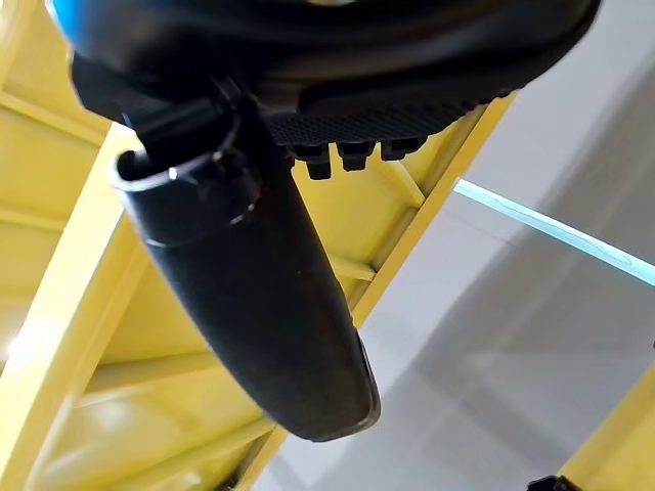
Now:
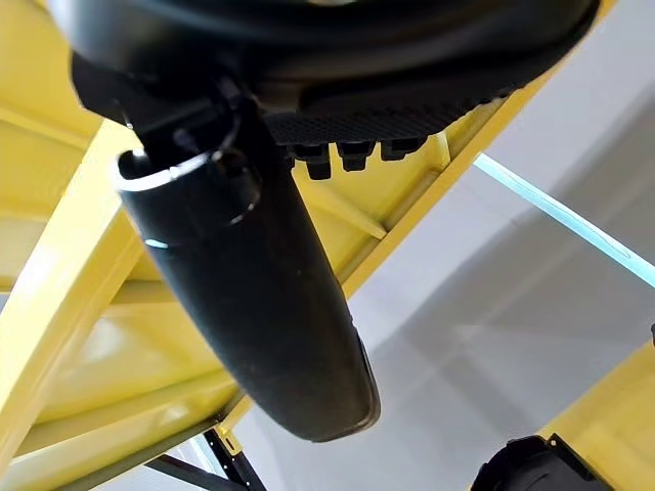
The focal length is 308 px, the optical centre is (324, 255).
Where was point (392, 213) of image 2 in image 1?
[378, 253]
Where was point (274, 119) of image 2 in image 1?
on the gripper
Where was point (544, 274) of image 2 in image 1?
[548, 291]
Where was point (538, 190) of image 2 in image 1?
[526, 208]
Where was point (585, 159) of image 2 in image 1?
[566, 173]
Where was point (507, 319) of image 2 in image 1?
[519, 343]
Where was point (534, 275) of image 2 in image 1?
[538, 293]
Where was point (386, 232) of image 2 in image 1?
[375, 273]
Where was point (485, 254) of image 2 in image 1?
[484, 277]
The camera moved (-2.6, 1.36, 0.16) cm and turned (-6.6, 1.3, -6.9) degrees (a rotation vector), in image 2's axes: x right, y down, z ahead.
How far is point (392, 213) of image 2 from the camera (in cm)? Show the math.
In image 1: (378, 253)
Lens distortion: small
Without the rotation = (378, 253) rotated by (6.6, -1.3, 6.9) degrees = (373, 224)
Disparity in x = 373 - 392 = -19 px
Pixels from centre = 373 - 324 = 49 px
Depth = (focal length * move right - pixels from centre * move ahead) / disparity = (308 * (-2.6) - 49 * 0.16) / (-19) = (-800.8 - 7.84) / (-19) = -808.64 / (-19) = 42.6 cm
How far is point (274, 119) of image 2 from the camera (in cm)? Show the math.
In image 1: it moves with the camera, so can't triangulate
Depth ~ 6.0 cm
